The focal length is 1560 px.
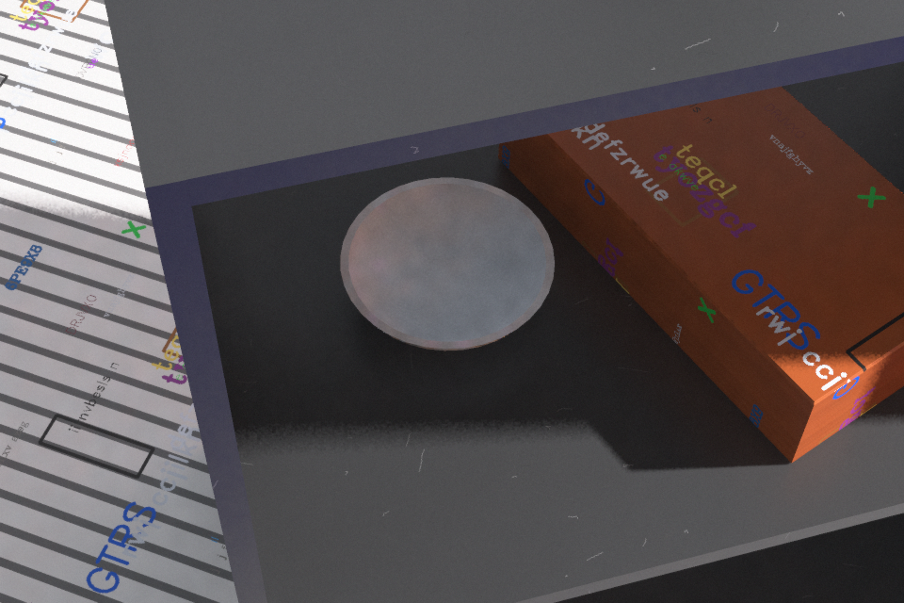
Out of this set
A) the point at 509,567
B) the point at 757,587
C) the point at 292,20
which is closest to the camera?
the point at 292,20

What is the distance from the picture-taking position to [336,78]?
1.031 ft

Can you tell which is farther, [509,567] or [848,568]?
[848,568]

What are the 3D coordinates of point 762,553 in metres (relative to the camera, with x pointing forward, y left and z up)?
(0.776, -0.155, -0.126)

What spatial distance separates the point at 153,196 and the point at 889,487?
1.054ft

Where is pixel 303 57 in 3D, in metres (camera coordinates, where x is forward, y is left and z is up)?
(0.317, 0.030, 0.050)

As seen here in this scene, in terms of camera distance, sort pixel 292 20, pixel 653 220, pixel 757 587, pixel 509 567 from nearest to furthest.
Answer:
pixel 292 20, pixel 509 567, pixel 653 220, pixel 757 587

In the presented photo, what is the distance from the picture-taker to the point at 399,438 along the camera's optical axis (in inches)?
21.20

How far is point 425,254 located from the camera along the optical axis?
580 mm

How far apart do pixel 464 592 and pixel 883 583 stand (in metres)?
0.338

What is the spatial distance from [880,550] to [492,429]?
1.051 ft

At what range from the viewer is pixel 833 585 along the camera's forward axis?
30.17 inches

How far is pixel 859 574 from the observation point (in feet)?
2.527

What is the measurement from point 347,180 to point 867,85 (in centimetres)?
21.8

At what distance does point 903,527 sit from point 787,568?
0.066 m

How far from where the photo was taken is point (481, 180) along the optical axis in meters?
0.607

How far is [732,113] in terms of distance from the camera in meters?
0.576

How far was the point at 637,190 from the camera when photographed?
1.818ft

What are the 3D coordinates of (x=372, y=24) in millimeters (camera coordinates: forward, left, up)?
(323, 17, 57)

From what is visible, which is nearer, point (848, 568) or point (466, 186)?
point (466, 186)

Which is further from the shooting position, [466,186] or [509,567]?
[466,186]

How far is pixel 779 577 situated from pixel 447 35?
0.512 metres

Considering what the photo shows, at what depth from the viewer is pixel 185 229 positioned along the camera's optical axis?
30.9cm
